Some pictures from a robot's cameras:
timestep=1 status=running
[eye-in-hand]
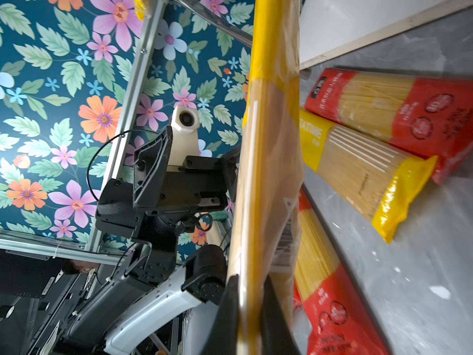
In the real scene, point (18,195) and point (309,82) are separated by 82.1cm, point to point.
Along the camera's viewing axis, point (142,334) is 37.9cm out.
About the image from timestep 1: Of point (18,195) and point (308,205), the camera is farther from point (18,195).
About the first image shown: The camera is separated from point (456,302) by 15.5cm.
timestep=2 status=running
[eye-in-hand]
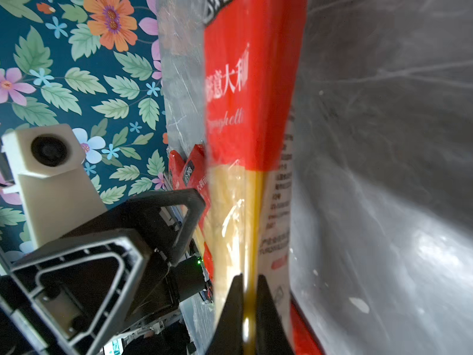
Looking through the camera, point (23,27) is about 36.9cm away.
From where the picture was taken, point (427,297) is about 10.0cm away.
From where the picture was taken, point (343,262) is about 14.0cm away.
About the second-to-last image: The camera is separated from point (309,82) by 45.9cm.
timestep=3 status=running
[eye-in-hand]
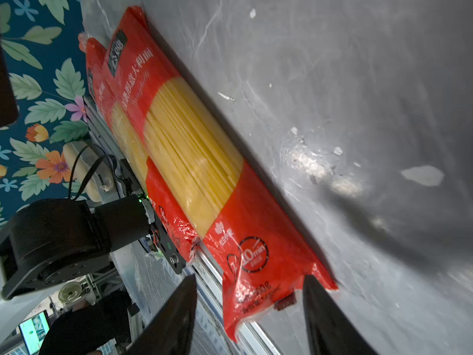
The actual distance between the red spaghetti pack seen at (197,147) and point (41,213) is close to 20.7cm.
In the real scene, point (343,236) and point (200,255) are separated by 18.5cm, point to point.
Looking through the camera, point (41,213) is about 23.0cm away.
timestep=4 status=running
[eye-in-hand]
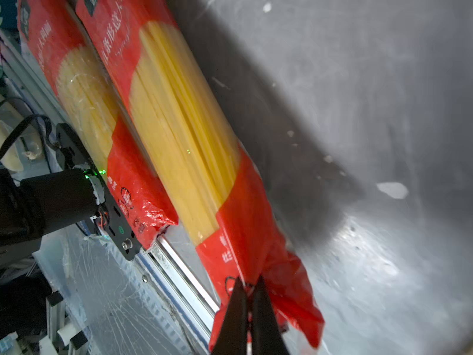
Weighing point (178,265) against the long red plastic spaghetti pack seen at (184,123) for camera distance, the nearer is the long red plastic spaghetti pack seen at (184,123).
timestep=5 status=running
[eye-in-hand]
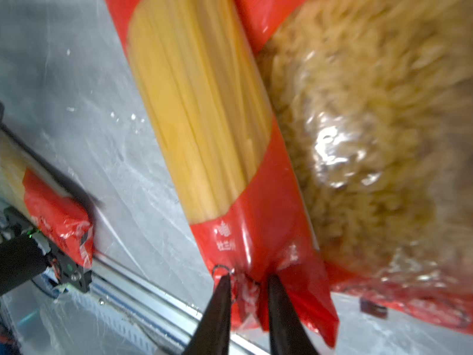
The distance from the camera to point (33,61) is 22.3cm.
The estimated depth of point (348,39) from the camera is 8.0cm.
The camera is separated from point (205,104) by 9.0cm.
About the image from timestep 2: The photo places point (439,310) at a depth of 9.7cm.
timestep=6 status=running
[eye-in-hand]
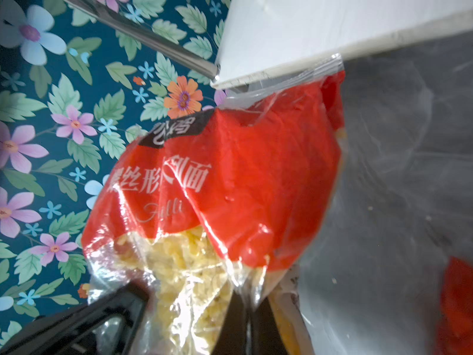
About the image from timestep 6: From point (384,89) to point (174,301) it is 23.4cm.
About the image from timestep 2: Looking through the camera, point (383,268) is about 11.6cm away.
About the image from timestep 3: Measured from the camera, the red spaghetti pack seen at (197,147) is 14.9cm away.
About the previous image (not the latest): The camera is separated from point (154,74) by 10.1cm.
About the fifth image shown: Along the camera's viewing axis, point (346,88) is 8.6cm out.
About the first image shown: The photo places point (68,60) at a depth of 50.7cm.
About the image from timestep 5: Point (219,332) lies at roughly 6.6cm from the camera.
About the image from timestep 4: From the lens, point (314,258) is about 13.8cm away.
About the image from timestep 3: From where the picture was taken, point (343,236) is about 11.4cm away.
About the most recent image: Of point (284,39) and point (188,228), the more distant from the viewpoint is point (284,39).
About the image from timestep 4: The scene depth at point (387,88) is 9.2cm.
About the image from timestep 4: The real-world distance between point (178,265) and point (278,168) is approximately 16.8cm.
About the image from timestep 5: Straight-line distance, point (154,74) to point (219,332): 10.8cm.
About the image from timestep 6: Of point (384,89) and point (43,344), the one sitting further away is point (384,89).
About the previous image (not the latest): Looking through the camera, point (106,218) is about 25.1cm away.
